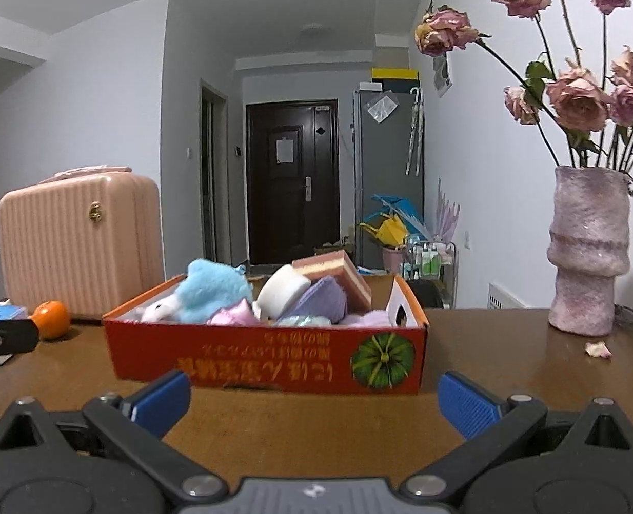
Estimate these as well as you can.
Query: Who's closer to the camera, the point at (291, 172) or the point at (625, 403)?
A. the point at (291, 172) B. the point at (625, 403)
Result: B
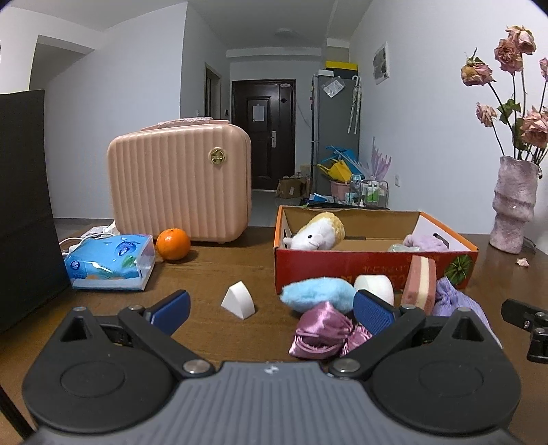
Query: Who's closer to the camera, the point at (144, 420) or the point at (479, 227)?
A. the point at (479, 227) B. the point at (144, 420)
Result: B
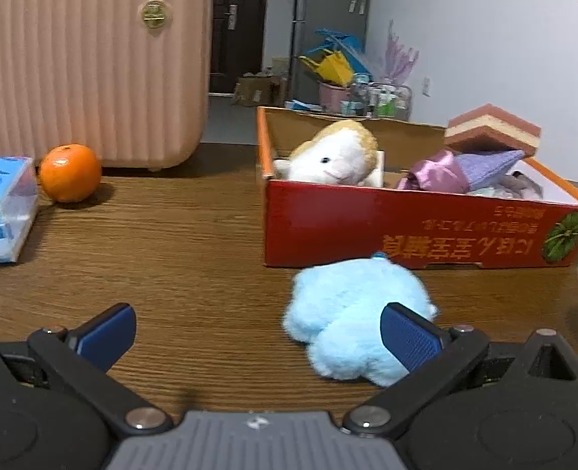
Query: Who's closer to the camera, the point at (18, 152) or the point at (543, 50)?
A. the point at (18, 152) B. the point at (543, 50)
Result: A
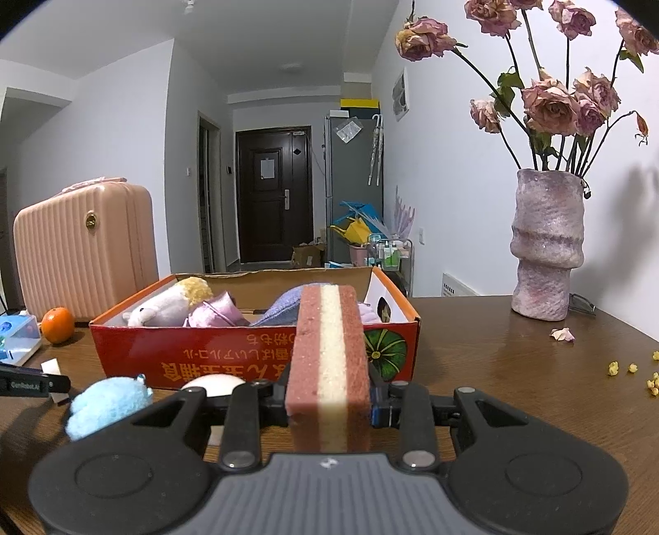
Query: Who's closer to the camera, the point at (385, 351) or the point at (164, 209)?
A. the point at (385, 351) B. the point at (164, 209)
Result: A
